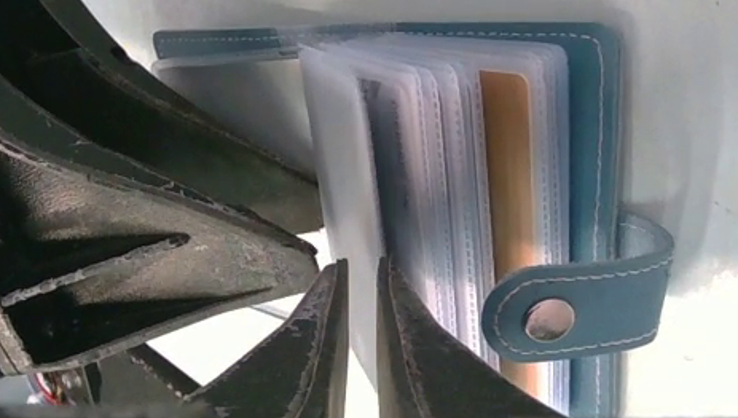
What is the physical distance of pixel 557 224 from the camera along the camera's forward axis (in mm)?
148

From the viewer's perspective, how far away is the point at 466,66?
13.8 centimetres

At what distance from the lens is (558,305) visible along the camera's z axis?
132 millimetres

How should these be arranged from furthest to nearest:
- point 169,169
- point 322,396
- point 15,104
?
point 169,169 → point 15,104 → point 322,396

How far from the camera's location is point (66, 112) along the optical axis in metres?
0.20

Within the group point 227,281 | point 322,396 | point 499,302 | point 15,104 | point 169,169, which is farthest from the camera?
point 169,169

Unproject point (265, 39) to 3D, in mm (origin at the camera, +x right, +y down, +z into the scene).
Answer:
(-32, -52, 210)

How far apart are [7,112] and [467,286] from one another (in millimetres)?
113

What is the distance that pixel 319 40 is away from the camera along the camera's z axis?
0.19 m

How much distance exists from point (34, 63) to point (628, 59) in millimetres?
160

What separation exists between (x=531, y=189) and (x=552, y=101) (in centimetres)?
1.8

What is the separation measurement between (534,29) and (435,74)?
0.03 m

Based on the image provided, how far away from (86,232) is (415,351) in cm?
11.5

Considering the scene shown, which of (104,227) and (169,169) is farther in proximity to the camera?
(169,169)

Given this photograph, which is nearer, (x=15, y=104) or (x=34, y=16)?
(x=15, y=104)

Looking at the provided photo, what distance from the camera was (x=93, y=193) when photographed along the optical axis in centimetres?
17.1

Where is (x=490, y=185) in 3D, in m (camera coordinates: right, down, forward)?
(0.026, -0.005, 0.146)

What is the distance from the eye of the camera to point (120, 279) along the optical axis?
185mm

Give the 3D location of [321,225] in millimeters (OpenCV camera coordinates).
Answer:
(-15, 5, 213)

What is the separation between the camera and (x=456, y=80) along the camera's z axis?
0.14m

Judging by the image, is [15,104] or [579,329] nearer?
[579,329]

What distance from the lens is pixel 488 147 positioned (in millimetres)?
144

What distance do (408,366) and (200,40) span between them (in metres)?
0.18
